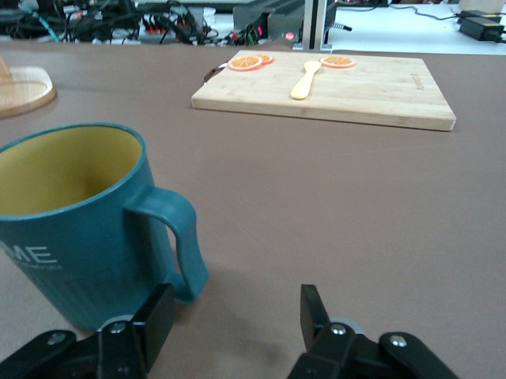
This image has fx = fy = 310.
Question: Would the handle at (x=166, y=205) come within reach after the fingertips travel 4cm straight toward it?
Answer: no

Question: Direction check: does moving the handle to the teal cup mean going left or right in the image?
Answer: left

